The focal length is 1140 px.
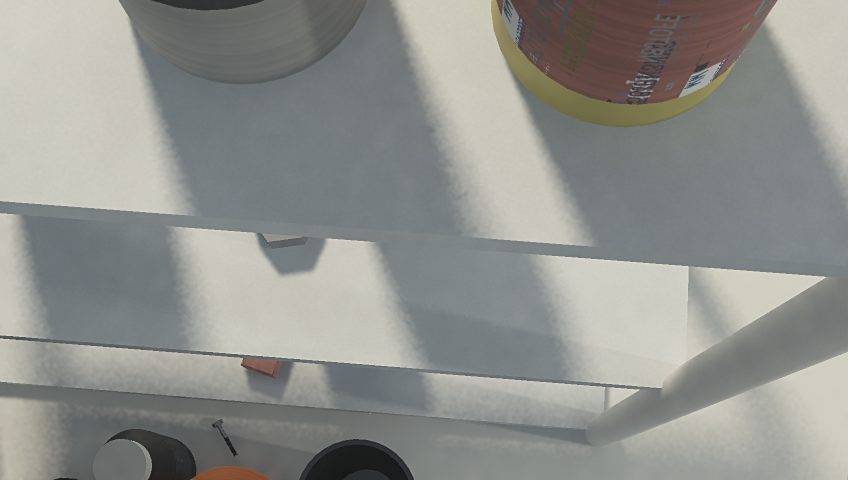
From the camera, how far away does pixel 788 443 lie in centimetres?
73.9

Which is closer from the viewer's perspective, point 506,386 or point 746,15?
point 746,15

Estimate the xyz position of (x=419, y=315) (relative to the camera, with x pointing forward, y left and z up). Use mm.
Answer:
(499, 2, -33)

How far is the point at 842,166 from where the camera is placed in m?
0.257

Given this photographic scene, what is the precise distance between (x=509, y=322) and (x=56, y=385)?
37.1 cm

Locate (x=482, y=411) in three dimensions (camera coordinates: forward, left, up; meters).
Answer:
(0.734, -0.038, -0.110)

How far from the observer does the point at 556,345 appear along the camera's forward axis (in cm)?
49.6

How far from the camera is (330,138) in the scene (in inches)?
10.21

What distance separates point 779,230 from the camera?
253 mm

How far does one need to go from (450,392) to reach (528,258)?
251 millimetres

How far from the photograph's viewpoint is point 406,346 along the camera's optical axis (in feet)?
1.627

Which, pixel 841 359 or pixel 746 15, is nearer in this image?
pixel 746 15

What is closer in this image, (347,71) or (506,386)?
(347,71)

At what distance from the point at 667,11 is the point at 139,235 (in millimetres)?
354

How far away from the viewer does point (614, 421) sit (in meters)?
0.623

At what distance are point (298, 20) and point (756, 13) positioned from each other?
92 millimetres

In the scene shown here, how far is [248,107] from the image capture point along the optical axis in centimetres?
26.1

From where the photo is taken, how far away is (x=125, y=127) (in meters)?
0.260

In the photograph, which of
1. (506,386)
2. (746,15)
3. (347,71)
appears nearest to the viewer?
(746,15)

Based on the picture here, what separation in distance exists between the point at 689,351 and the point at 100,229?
40.9cm

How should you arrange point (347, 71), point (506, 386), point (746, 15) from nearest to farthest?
1. point (746, 15)
2. point (347, 71)
3. point (506, 386)

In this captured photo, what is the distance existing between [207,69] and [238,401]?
510 mm

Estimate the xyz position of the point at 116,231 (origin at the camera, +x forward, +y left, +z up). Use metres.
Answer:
(0.509, 0.137, 0.004)
